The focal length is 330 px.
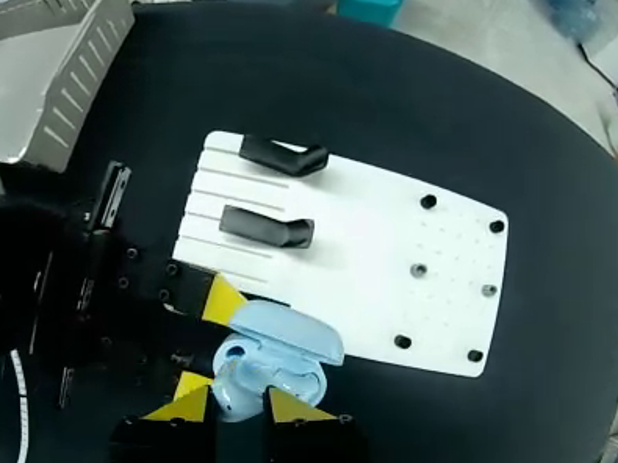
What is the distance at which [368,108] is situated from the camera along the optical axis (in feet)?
0.99

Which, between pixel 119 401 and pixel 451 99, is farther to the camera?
pixel 451 99

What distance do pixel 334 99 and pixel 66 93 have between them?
254 millimetres

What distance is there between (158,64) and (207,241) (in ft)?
0.67

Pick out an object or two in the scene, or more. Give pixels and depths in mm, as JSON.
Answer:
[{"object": "case", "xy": [280, 338], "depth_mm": 118}]

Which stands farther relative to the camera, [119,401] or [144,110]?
[144,110]

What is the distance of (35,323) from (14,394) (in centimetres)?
24.0

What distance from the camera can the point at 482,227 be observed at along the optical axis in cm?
28.7

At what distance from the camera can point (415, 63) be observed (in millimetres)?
323

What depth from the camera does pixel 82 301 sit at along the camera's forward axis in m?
0.13

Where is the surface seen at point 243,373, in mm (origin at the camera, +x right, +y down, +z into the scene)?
(-25, 57, 122)

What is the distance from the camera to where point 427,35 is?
1.30 m

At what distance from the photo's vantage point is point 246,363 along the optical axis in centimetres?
12.4

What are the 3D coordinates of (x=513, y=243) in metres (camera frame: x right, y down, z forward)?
(0.217, 0.006, 0.298)

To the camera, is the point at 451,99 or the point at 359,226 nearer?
the point at 359,226

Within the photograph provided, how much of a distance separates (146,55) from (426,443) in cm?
49.0

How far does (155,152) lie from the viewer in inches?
10.78

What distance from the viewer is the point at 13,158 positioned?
18.2cm
